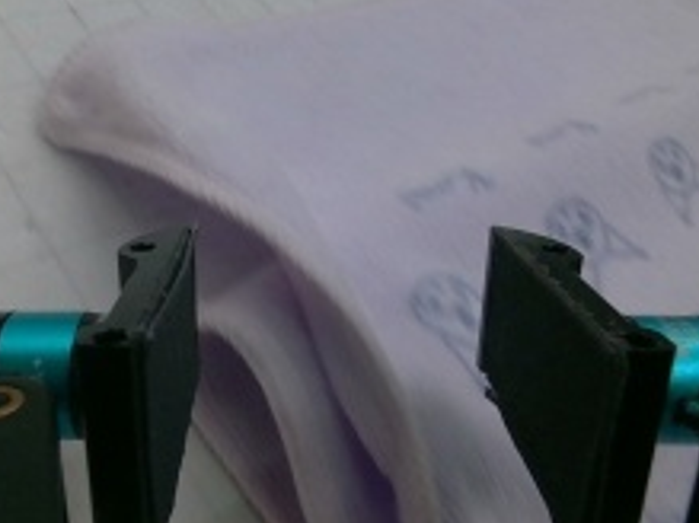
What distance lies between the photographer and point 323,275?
10.4 centimetres

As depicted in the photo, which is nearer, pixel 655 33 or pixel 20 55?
pixel 20 55

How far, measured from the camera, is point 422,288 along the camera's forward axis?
0.144 m

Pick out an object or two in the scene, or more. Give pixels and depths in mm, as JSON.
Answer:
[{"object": "cloth", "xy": [493, 167], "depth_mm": 191}]

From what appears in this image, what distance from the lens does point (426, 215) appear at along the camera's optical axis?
0.168 metres

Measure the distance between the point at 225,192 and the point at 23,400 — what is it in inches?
2.50

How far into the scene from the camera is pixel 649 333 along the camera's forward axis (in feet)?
0.255

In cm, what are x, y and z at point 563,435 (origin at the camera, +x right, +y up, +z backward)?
(2.4, -2.0, -8.4)

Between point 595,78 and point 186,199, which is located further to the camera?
point 595,78

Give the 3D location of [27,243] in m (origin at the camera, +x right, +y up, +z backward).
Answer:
(-0.065, 0.004, -0.133)

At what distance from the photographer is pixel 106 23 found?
7.11 inches

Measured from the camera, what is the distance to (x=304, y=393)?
0.101m

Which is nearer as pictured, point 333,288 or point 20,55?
point 333,288

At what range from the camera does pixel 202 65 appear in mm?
174

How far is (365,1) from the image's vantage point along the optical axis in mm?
231

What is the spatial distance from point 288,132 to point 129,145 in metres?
0.045

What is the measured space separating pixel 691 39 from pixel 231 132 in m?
0.228

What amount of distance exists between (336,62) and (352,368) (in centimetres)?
12.4
